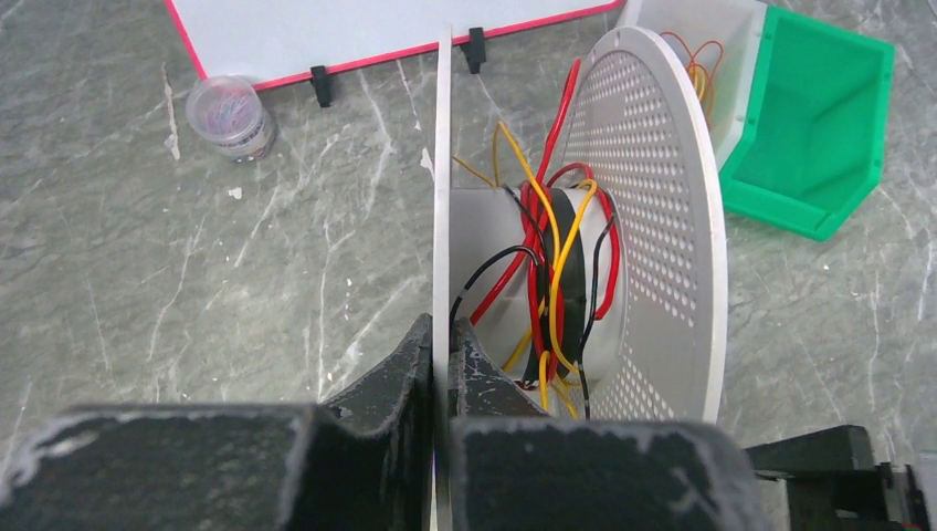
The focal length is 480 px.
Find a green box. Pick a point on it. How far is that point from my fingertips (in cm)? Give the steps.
Where the fingertips would meet: pixel (447, 324), depth ~ 14.9 cm
Green box: pixel (801, 170), depth ~ 47.8 cm
Ahead = object depth - fingertip depth = 47.8 - 14.9 = 32.9 cm
Right of the fingertips ~ 34.5 cm
Down from the fingertips ~ -11.6 cm
Distance = sqrt(ahead**2 + right**2 + down**2) = sqrt(32.9**2 + 34.5**2 + (-11.6)**2) = 49.1 cm
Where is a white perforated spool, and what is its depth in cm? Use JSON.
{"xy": [639, 137], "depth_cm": 14.8}
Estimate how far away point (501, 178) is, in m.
0.46
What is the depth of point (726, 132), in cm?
40.2
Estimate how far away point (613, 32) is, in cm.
17.0
